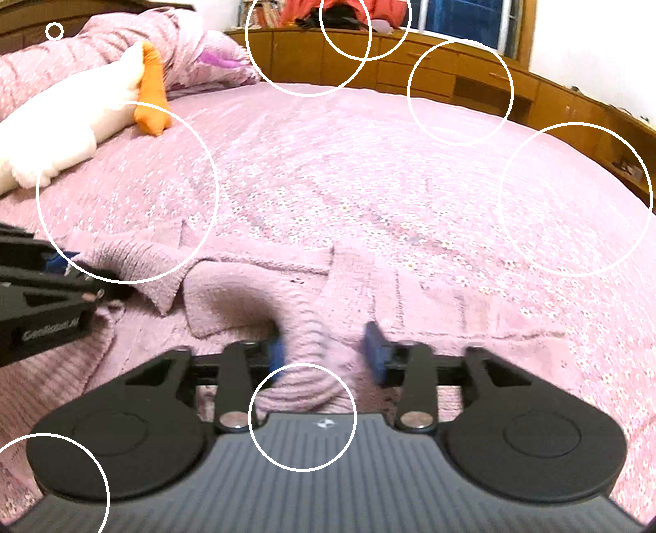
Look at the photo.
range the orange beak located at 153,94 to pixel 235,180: 43.6 cm
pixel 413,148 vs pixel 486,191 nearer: pixel 486,191
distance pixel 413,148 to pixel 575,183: 40.2 cm
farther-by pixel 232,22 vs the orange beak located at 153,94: 134.0 cm
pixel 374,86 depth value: 187.7 cm
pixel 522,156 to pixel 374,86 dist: 160.5 cm
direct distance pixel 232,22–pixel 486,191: 257.7 cm
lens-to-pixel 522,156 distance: 58.7 cm
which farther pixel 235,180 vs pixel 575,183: pixel 575,183
